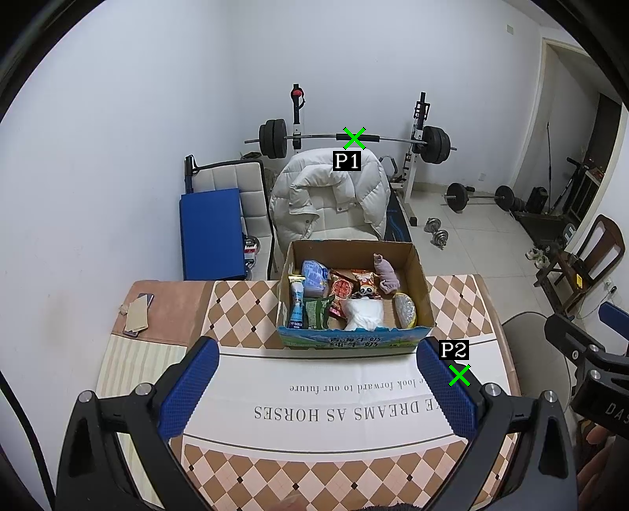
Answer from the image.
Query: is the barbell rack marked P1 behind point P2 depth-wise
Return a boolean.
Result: True
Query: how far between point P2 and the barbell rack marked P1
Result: Around 1822 mm
